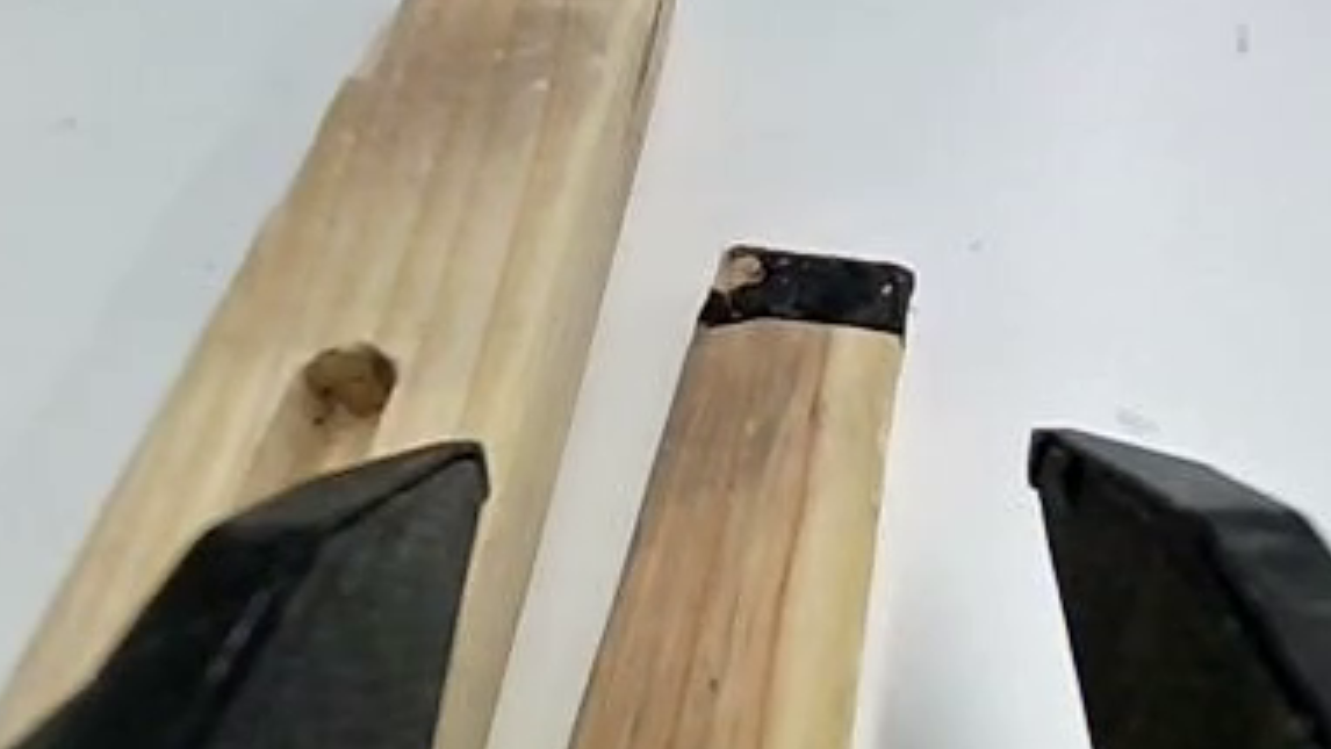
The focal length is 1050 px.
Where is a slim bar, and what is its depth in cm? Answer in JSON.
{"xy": [740, 747], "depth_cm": 9.6}
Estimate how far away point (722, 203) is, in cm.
16.1
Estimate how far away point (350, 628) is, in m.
0.07
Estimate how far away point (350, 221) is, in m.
0.13
